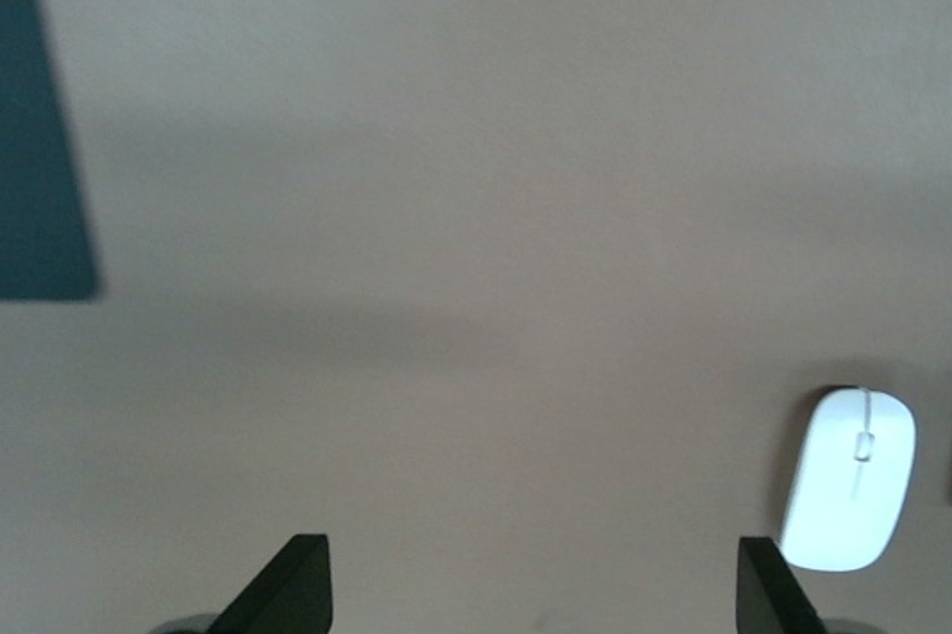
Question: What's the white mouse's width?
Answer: About 5.9 cm.

